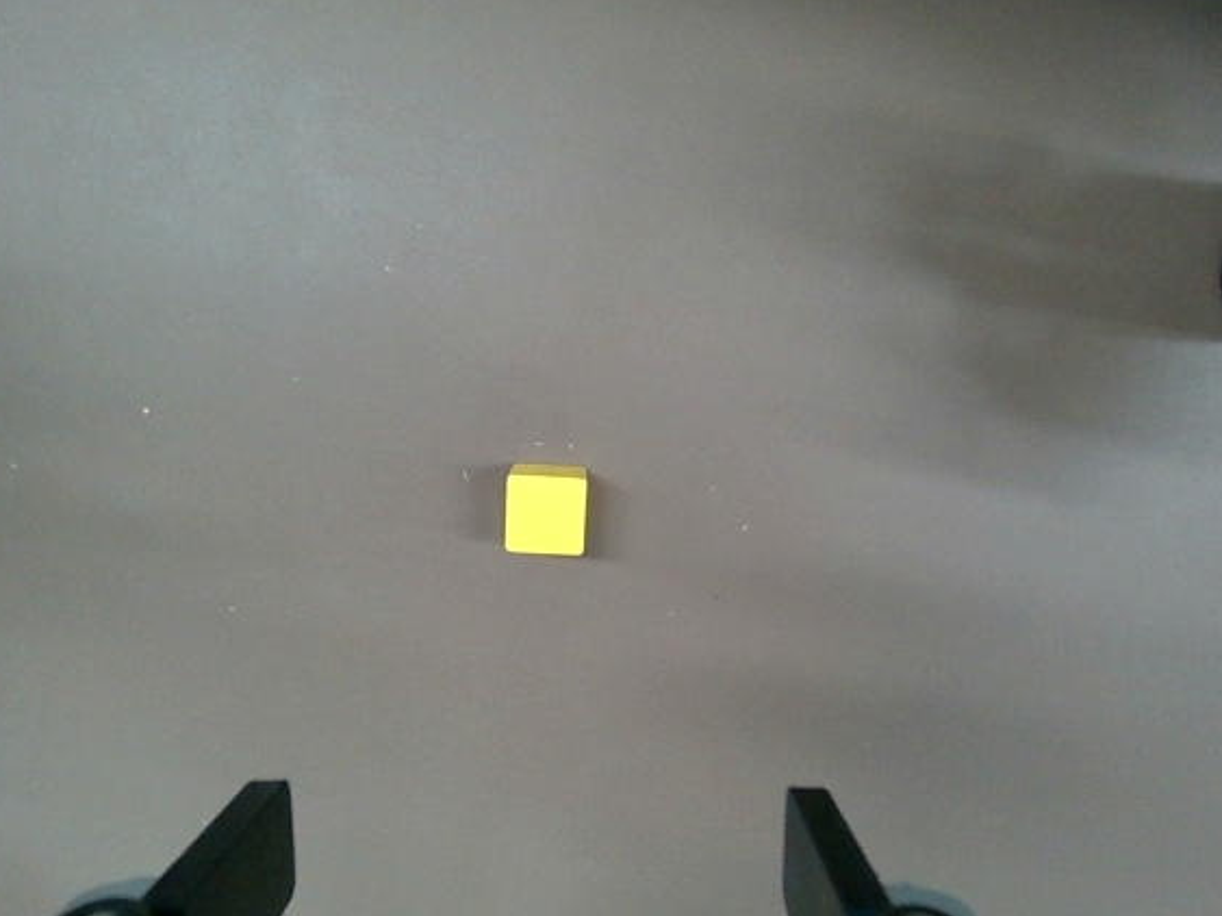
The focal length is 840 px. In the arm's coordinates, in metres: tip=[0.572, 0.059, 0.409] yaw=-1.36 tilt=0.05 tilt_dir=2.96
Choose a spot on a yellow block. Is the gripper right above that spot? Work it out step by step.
Yellow block: at (545, 498)
Going straight down, the gripper lands at: (592, 491)
Error right in the image ≈ -0.027 m
Error up in the image ≈ 0.004 m
Image right, in the arm's axes = (cos(yaw), sin(yaw)) = (cos(-1.36), sin(-1.36)) = (0.209, -0.978)
Image up, in the arm's axes = (-sin(yaw), cos(yaw)) = (0.978, 0.209)
Move = error right · image right + error up · image up = -0.027 · (0.209, -0.978) + 0.004 · (0.978, 0.209) = (-0.002, 0.027) m
Goal = tip + move = (0.572, 0.059) + (-0.002, 0.027) = (0.570, 0.086) m
Length of the move = √((-0.002)² + 0.027²) = 0.027 m
Lined up (within 0.02 m)? 0.027 ≥ 0.02, so no
